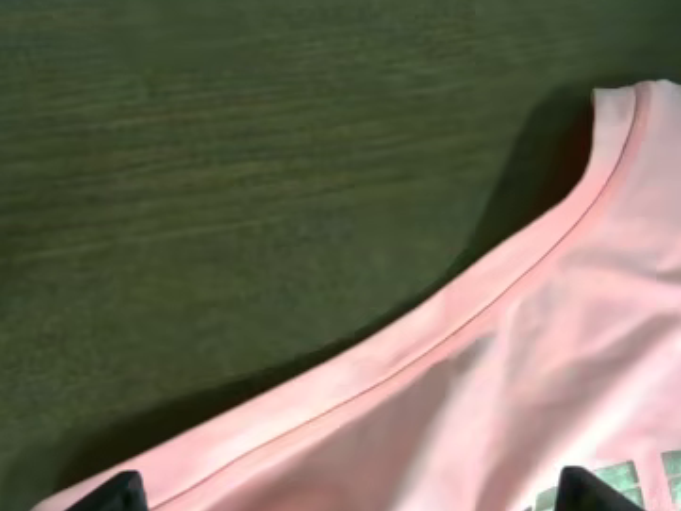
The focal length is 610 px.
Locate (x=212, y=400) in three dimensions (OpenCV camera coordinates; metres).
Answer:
(-0.044, 0.050, 0.209)

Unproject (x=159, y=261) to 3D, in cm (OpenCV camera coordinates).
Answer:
(-6.3, 0.2, 21.6)

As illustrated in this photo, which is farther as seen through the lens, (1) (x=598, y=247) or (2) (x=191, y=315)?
(1) (x=598, y=247)

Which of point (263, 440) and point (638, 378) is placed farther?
point (638, 378)

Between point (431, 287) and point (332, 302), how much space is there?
38mm

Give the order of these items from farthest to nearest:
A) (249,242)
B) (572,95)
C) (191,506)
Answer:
(572,95) → (249,242) → (191,506)

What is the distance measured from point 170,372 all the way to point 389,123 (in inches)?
4.88

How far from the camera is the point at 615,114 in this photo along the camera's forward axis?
0.251 metres

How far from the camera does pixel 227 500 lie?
7.94 inches

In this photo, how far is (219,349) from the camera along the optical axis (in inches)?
8.38

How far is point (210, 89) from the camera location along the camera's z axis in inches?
9.18

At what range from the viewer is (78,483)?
0.197m

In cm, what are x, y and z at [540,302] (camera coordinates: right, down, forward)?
(7.7, 1.8, 23.4)

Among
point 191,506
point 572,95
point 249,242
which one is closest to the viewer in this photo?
point 191,506

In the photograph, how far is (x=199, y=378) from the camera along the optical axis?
0.210 m

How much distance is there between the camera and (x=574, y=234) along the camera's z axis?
0.241 meters

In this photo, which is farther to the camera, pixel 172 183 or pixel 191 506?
pixel 172 183

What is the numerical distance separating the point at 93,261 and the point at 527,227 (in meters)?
0.162

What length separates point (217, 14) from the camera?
9.47 inches

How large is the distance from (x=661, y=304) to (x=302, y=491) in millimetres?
159

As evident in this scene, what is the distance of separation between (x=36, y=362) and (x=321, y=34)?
15.9 cm

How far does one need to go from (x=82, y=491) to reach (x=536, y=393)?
0.531ft

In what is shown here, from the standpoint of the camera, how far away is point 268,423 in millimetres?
209
